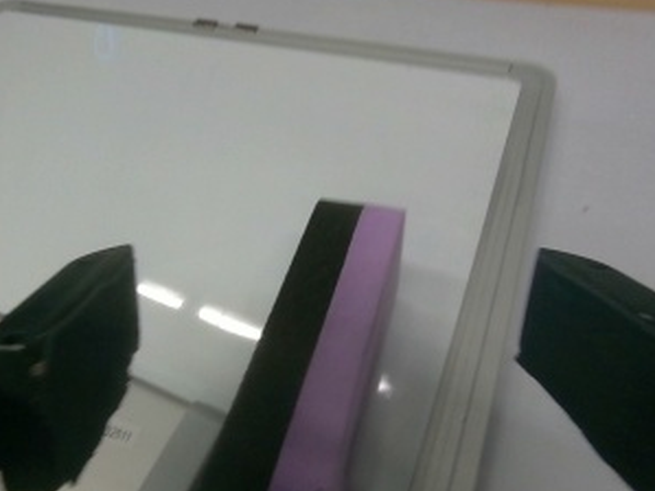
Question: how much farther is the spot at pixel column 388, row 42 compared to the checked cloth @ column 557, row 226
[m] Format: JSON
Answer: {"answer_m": null}

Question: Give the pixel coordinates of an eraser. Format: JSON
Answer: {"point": [355, 347]}

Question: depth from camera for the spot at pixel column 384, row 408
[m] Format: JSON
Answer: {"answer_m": 0.164}

